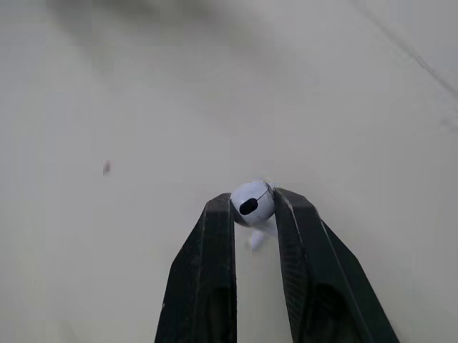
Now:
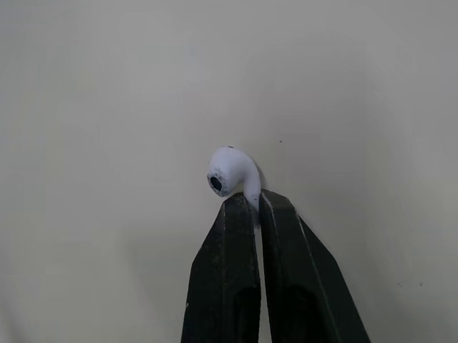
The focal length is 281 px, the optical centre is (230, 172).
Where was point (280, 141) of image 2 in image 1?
out of view
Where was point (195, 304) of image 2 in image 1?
on the gripper
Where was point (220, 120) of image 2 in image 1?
out of view
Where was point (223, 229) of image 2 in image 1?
on the gripper
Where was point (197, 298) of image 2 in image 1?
on the gripper
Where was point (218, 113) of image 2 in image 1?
out of view
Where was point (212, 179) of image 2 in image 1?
moved
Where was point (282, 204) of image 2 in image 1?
on the gripper
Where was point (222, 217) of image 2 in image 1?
on the gripper
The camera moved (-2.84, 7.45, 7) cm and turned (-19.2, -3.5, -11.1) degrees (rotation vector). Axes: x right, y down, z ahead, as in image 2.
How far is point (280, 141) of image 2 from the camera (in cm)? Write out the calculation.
In image 1: out of view, so can't triangulate
Estimated depth ≈ 10.5 cm
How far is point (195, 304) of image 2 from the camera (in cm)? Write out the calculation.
In image 1: it moves with the camera, so can't triangulate
Estimated depth ≈ 5.9 cm
